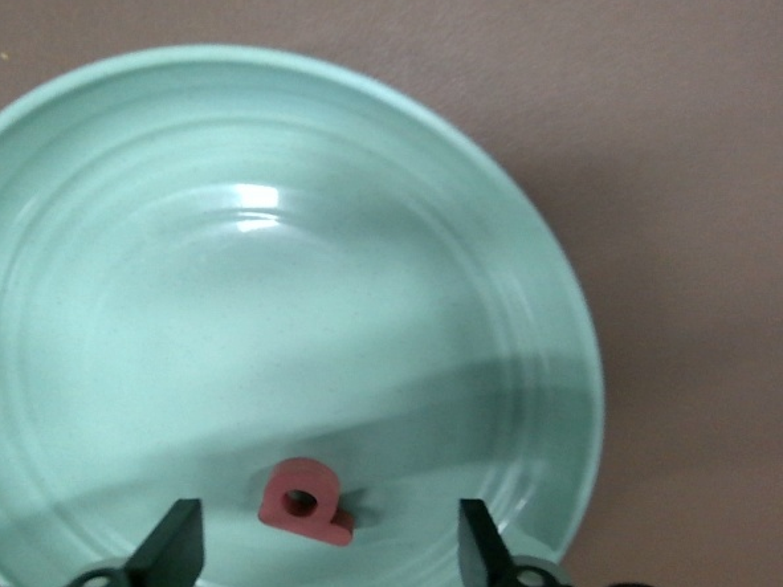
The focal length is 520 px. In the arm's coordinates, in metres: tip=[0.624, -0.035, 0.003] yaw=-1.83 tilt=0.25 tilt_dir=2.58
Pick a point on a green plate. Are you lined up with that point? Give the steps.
Green plate: pixel (94, 263)
Where the gripper would land: (331, 513)
Gap right in the picture ≈ -0.066 m
Gap up in the picture ≈ 0.082 m
Picture right, in the arm's axes = (cos(yaw), sin(yaw)) = (cos(-1.83), sin(-1.83)) = (-0.256, -0.967)
Picture up, in the arm's axes = (-sin(yaw), cos(yaw)) = (0.967, -0.256)
Move = gap right * picture right + gap up * picture up = -0.066 * (-0.256, -0.967) + 0.082 * (0.967, -0.256) = (0.096, 0.043) m
New position = tip + move = (0.624, -0.035) + (0.096, 0.043) = (0.720, 0.008) m
Length of the move = sqrt(0.096^2 + 0.043^2) = 0.105 m
Lined up (within 0.02 m)? 0.105 >= 0.02, so no
